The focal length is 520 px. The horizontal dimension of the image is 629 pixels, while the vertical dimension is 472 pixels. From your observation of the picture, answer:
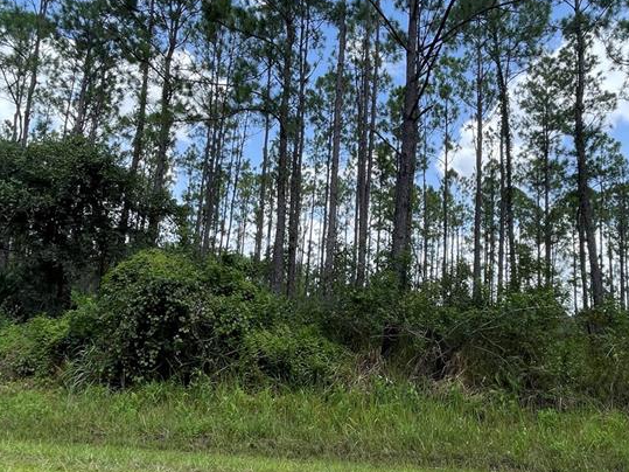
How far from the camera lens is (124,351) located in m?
8.88

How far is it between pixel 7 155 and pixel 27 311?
383 cm

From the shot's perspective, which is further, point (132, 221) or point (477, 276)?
point (132, 221)

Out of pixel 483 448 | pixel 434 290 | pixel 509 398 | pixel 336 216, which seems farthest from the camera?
pixel 336 216

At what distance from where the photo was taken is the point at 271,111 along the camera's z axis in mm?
18116

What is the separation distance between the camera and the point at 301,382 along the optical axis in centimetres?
831

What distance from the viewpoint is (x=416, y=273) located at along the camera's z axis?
1138cm

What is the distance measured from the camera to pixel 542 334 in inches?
338

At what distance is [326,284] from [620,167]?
20.7 metres

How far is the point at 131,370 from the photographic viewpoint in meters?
8.74

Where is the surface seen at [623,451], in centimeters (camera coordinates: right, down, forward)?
(350, 244, 551)

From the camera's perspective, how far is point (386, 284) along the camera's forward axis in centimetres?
1027

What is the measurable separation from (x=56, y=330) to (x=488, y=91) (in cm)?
1928

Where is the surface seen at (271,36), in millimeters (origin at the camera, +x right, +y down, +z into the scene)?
(-1363, -6757, 18191)

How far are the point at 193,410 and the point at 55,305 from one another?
7.63 metres

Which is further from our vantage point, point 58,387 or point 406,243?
point 406,243

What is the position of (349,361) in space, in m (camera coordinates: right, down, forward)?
(0.64, 2.14, 8.82)

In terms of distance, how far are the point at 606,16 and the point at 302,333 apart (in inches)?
630

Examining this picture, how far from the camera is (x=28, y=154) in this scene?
13636 millimetres

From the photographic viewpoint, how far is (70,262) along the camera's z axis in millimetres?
13479

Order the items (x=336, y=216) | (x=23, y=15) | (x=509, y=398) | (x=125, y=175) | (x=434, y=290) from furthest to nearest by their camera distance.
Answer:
(x=23, y=15) > (x=336, y=216) > (x=125, y=175) > (x=434, y=290) > (x=509, y=398)

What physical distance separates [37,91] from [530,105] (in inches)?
806
